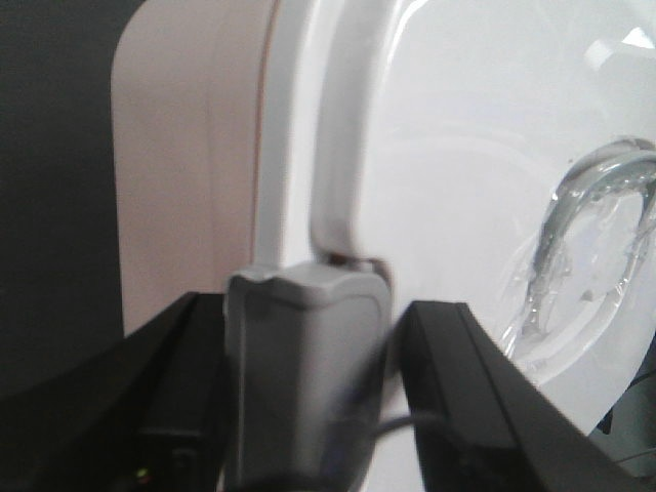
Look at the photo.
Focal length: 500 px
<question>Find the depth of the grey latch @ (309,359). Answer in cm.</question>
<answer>9.1 cm</answer>
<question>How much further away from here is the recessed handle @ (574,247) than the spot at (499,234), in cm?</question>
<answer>3.0 cm</answer>
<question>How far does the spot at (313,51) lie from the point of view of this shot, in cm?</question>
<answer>8.9 cm</answer>
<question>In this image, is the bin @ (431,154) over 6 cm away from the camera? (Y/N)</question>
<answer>Y</answer>
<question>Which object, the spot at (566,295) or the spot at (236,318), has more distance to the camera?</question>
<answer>the spot at (566,295)</answer>
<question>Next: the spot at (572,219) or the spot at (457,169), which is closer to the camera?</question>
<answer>the spot at (457,169)</answer>
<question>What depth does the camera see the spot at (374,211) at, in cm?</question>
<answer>10.0 cm</answer>
